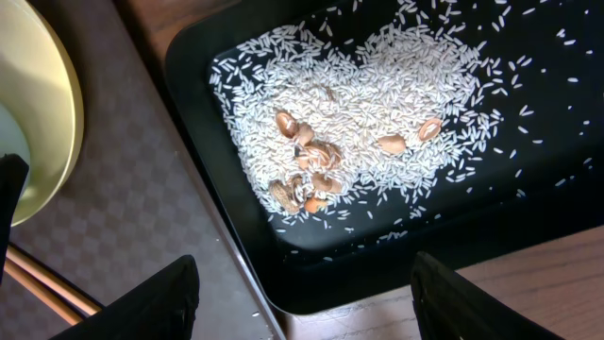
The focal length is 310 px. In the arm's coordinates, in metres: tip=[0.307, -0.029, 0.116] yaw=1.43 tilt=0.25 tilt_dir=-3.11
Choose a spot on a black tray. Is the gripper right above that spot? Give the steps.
Black tray: at (494, 223)
Going straight down, the gripper lands at: (307, 188)
Error right in the picture ≈ 0.128 m
Error up in the picture ≈ -0.022 m
Picture right, in the arm's axes = (cos(yaw), sin(yaw)) = (cos(1.43), sin(1.43)) = (0.140, 0.990)
Picture up, in the arm's axes = (-sin(yaw), cos(yaw)) = (-0.990, 0.140)
Move = error right × picture right + error up × picture up = 0.128 × (0.140, 0.990) + (-0.022) × (-0.990, 0.140) = (0.040, 0.124) m
New position = tip + move = (0.307, -0.029) + (0.040, 0.124) = (0.347, 0.095) m
Distance to move = √(0.040² + 0.124²) = 0.130 m
Lined up (within 0.02 m)? 0.130 ≥ 0.02, so no
